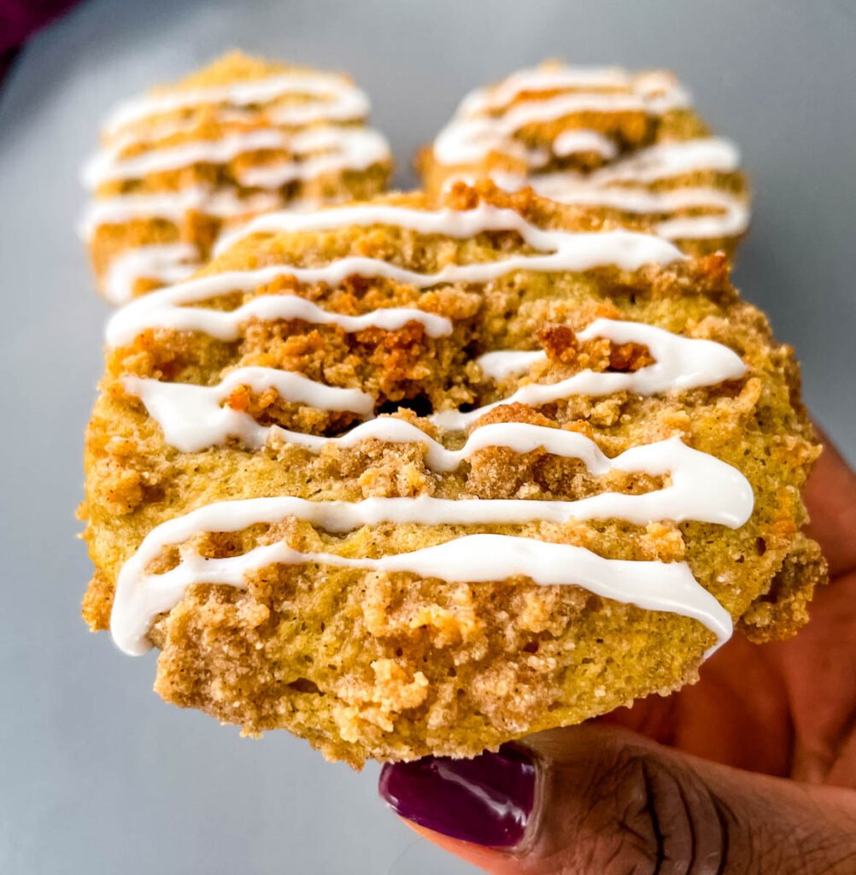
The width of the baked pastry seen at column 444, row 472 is 0.072 m.
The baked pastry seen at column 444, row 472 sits 0.125 m from the camera.
